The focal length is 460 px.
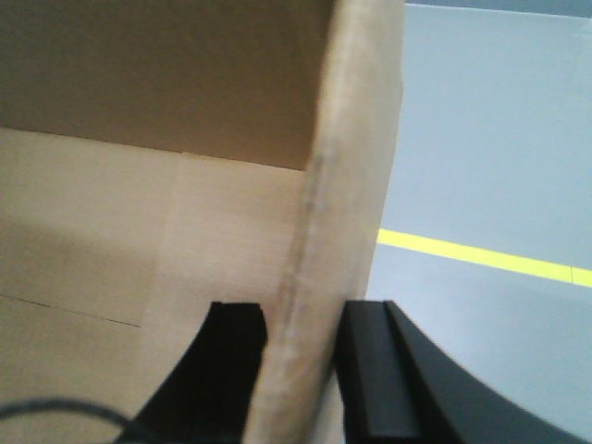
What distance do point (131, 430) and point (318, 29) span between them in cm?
10.9

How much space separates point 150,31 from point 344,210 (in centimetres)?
12.7

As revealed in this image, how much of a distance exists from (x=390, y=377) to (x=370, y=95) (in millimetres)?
52

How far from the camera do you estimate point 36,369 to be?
0.323 meters

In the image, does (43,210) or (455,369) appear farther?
(43,210)

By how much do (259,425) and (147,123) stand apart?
250mm

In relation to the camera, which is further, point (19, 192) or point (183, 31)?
point (19, 192)

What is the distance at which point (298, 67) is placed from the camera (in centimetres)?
15.8

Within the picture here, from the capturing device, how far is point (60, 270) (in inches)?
13.33

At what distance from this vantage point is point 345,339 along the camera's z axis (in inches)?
3.65

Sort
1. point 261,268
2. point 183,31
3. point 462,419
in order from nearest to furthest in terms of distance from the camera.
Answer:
1. point 462,419
2. point 183,31
3. point 261,268

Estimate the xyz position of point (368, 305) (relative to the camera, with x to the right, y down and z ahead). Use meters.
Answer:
(0.016, 0.021, 0.099)

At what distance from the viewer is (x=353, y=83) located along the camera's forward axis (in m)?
0.077

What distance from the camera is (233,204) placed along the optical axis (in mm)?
322

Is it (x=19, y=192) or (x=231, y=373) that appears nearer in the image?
(x=231, y=373)

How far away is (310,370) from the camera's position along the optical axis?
3.20 inches

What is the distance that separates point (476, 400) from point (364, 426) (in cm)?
1.7

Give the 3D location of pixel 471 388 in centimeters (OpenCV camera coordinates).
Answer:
(2.8, 2.9, 7.3)

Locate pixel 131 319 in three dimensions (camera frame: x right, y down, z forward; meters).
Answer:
(-0.114, 0.079, 0.322)

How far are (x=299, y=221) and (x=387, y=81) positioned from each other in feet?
0.177

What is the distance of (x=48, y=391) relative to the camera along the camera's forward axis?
31.9cm

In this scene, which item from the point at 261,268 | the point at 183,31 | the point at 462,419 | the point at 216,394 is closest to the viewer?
the point at 462,419

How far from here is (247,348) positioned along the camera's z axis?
95mm
